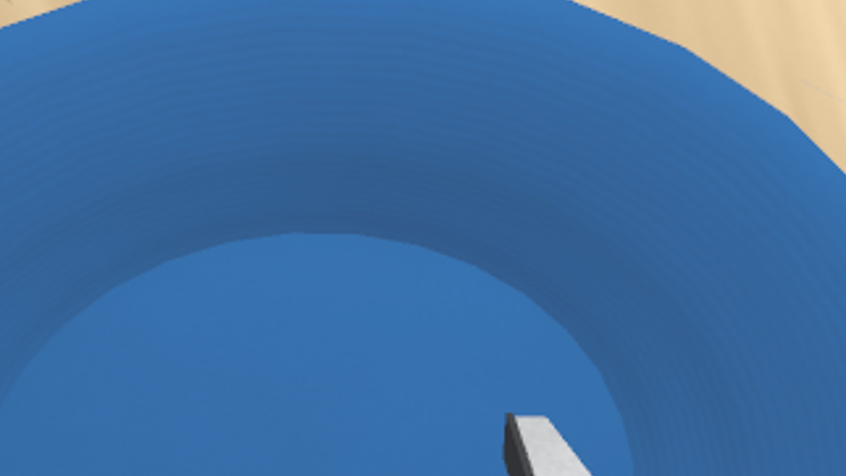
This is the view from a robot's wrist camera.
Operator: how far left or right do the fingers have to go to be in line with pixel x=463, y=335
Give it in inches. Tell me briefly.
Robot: My estimate is 1 inch to the right.
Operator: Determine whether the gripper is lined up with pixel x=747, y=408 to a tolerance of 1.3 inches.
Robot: no
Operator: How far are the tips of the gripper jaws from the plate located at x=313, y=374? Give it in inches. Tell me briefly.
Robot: Something like 1 inch.
